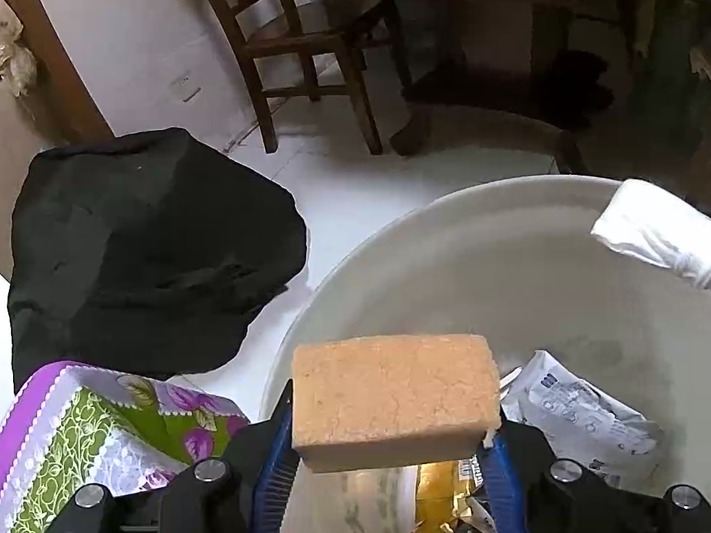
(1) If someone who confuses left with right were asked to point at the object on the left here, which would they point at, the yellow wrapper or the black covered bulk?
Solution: the yellow wrapper
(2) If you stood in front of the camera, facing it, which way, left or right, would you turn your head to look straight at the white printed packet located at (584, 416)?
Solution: left
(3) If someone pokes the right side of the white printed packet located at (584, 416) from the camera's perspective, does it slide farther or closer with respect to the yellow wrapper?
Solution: closer
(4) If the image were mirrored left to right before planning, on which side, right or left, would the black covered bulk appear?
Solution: right
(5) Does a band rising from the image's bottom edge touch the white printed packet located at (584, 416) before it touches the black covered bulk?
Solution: yes
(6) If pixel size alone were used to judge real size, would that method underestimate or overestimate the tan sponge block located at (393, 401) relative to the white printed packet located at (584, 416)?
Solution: overestimate
